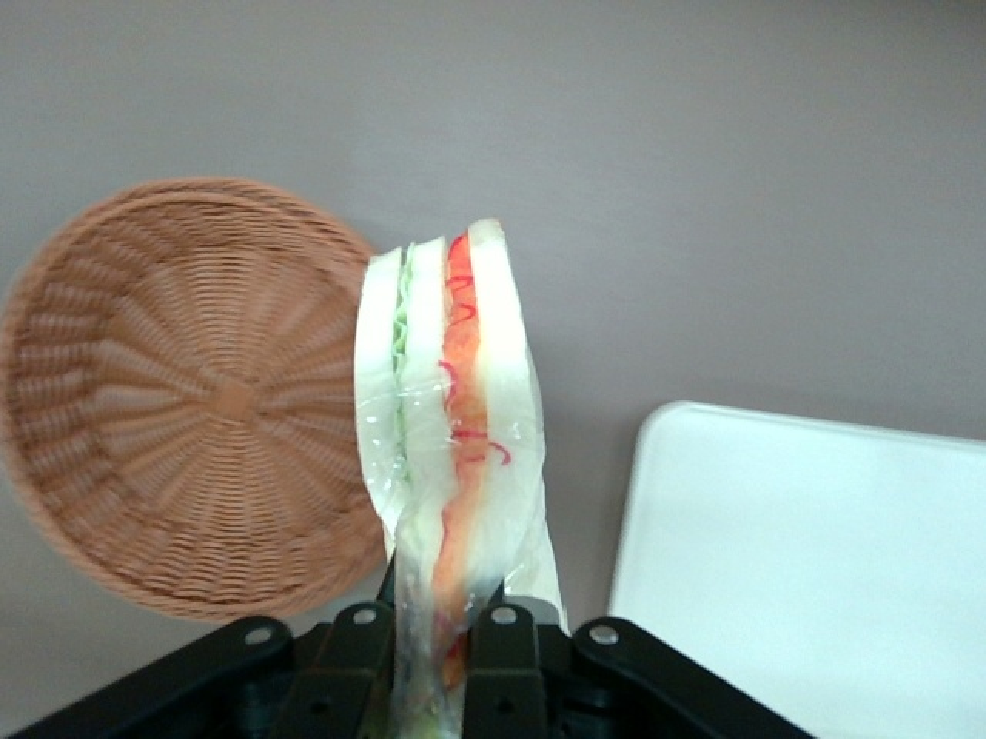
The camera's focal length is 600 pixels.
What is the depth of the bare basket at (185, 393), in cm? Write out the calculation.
Physical span: about 28.8 cm
Opposite edges: (180, 181), (196, 618)
Apparent span = sqrt((196 - 180)^2 + (618 - 181)^2) = 437 px
Distance from the camera = focal length * physical span / apparent span = 600 * 28.8 / 437 = 39.5 cm
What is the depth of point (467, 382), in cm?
15.6
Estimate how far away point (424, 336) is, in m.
0.167
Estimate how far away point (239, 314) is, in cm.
41.8
